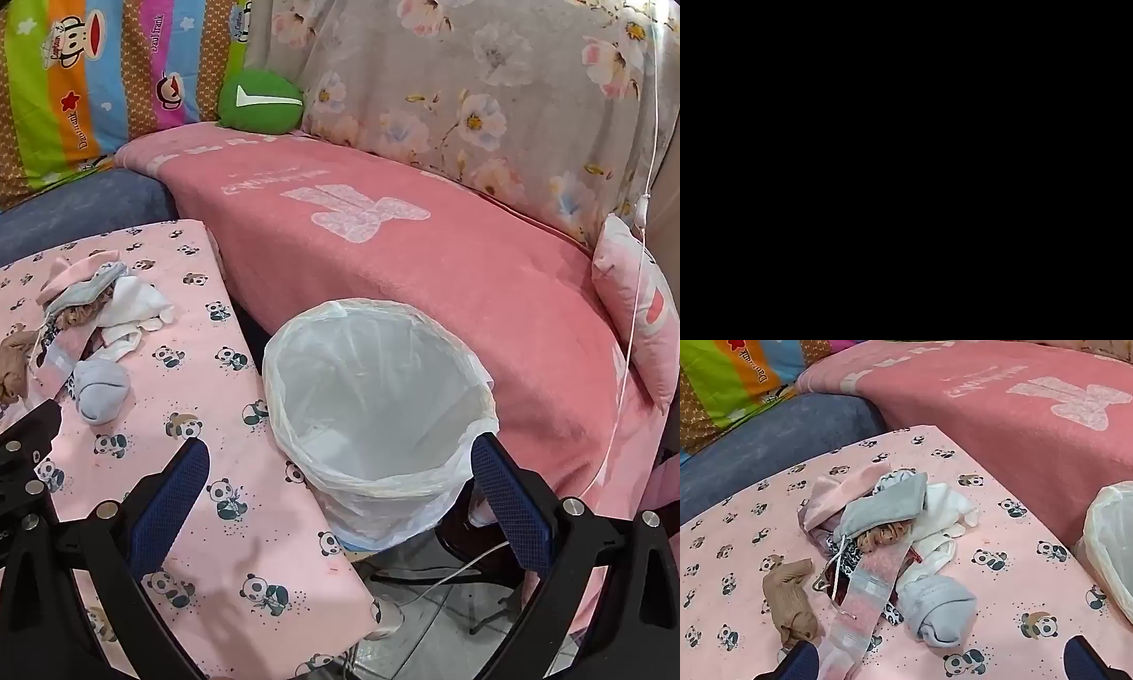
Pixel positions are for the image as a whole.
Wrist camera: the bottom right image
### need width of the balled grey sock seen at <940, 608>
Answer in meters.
0.07

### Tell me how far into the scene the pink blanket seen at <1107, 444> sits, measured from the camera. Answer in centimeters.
39

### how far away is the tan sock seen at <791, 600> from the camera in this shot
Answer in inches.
10

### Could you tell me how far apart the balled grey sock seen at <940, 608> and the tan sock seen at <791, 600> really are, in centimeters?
15

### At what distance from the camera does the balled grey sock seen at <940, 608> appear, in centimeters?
24

